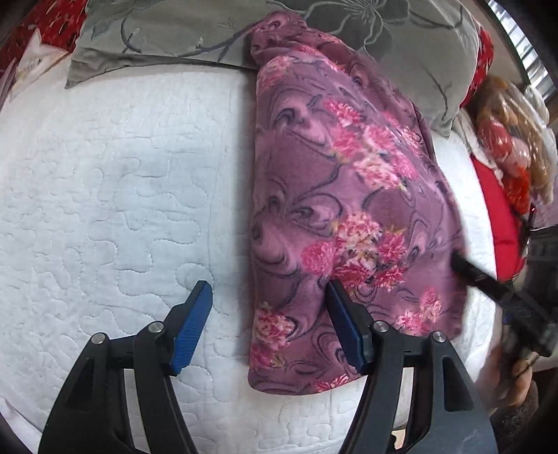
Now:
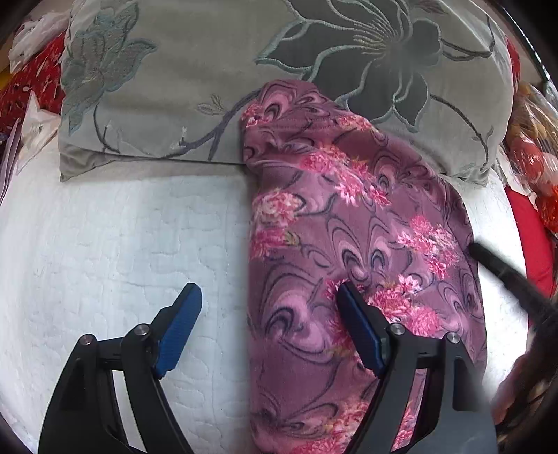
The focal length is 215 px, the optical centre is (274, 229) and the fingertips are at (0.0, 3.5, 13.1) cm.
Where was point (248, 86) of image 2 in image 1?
[257, 15]
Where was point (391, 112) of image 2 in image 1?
[362, 50]
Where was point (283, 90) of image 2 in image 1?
[283, 15]
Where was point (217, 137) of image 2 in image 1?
[227, 46]
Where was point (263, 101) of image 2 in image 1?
[267, 20]
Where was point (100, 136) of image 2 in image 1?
[125, 39]
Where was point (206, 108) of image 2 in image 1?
[222, 26]
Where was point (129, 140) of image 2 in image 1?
[153, 42]
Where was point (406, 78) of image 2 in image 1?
[376, 29]
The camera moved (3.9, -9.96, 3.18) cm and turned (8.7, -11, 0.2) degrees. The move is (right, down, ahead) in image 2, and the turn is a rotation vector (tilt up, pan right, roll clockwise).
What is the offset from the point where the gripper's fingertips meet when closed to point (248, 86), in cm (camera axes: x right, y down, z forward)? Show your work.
Same point in image 1: (257, 15)
Lens distortion: too large to triangulate
Depth by eye ≈ 17.4 cm
Right of the camera ≈ -2.5 cm
Down from the camera ≈ -13.8 cm
Offset = (right, down, depth) - fingertips = (-2.5, -13.8, 17.4) - (0.0, 3.5, 13.1) = (-2.5, -17.3, 4.3) cm
If I closed now, would that point be between the fingertips? no
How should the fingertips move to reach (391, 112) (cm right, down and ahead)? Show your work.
Same point in image 1: (362, 50)
Lens distortion: too large to triangulate
Depth by eye ≈ 19.8 cm
Right of the camera ≈ 13.8 cm
Down from the camera ≈ -13.7 cm
Offset = (right, down, depth) - fingertips = (13.8, -13.7, 19.8) - (0.0, 3.5, 13.1) = (13.8, -17.2, 6.7) cm
If I closed now, would that point be between the fingertips? no
